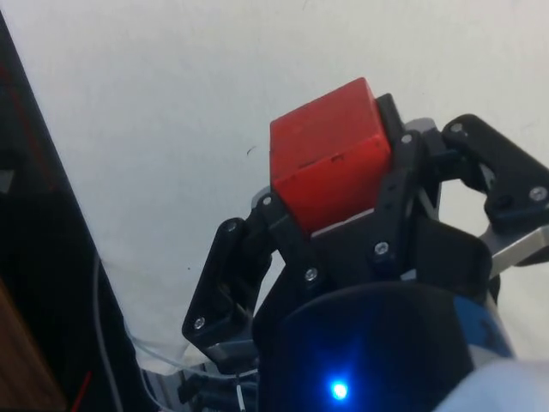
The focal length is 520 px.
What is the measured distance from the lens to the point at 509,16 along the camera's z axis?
492mm

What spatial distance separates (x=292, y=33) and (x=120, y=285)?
446mm

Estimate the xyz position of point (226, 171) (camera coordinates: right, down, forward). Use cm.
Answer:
(-5.9, -5.3, 62.6)

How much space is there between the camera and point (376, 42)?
0.518 metres

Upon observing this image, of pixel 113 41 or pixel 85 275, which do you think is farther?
pixel 85 275

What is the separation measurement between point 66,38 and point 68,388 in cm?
77.2

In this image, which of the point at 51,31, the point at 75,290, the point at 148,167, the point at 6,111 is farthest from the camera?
the point at 6,111

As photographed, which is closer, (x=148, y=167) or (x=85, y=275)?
(x=148, y=167)

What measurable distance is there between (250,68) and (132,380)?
28.30 inches

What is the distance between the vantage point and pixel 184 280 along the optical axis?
2.444 ft

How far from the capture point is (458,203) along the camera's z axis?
620 mm

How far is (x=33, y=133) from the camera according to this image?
1588 mm

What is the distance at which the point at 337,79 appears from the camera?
0.544 metres

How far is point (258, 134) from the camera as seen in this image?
0.592 m

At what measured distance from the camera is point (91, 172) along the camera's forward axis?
648 millimetres

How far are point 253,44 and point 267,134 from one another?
10.2cm

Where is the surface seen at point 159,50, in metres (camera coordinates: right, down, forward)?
(-0.122, -0.172, 0.545)

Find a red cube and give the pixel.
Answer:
[330, 154]
